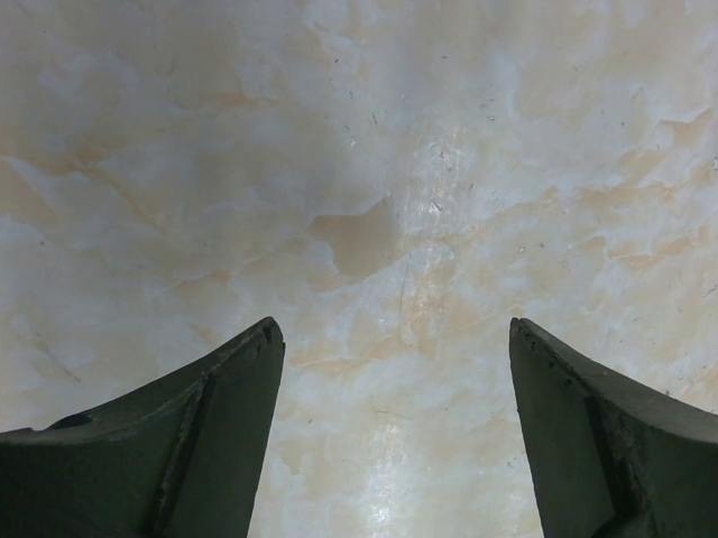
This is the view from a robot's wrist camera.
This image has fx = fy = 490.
Which one is more distant from the lens: the spot at pixel (165, 258) or the spot at pixel (346, 504)?
the spot at pixel (346, 504)

Compute the depth of the spot at pixel (601, 189) in camera coordinates. [inches] No need to be exact. Spell it out.
eight inches

What is the distance between the camera and the spot at pixel (377, 63), in inches? No need to be exact. Spell it out.
six inches

which one closer to camera, the spot at pixel (60, 166) or the spot at pixel (210, 467)?
the spot at pixel (210, 467)

Estimate the camera's range to the spot at pixel (230, 388). [inches] No need to be exact. Spell it out.
four inches

Measure how far the spot at pixel (377, 63) and the spot at pixel (346, 504) are from each other. [inches] No need to be exact. Spell it out.
eight inches

